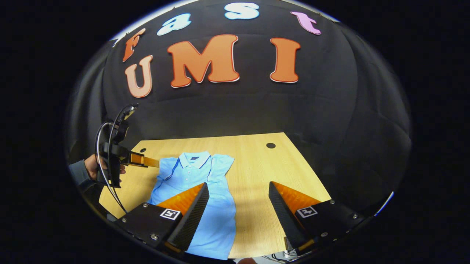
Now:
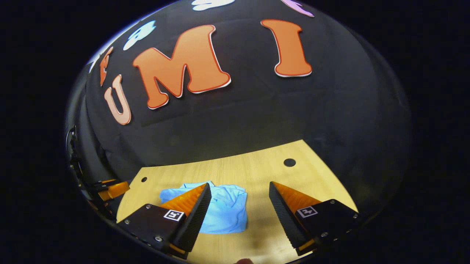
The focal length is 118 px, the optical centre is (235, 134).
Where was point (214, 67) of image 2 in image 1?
[230, 67]
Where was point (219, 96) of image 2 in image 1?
[228, 87]
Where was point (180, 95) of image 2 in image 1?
[200, 81]
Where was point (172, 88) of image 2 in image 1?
[196, 75]
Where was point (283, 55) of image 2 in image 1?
[279, 66]
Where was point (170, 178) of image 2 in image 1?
[170, 148]
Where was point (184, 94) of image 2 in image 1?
[203, 81]
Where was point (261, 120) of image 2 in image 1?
[254, 110]
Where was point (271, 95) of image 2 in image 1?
[264, 93]
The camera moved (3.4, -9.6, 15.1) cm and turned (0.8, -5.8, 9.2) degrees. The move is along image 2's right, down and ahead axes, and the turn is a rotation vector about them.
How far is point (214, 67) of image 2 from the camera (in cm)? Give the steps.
In image 1: (230, 67)
Lens distortion: too large to triangulate
Estimated depth ~ 31.9 cm
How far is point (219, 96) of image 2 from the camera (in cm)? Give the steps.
In image 1: (228, 87)
Lens distortion: too large to triangulate
Estimated depth ~ 38.9 cm
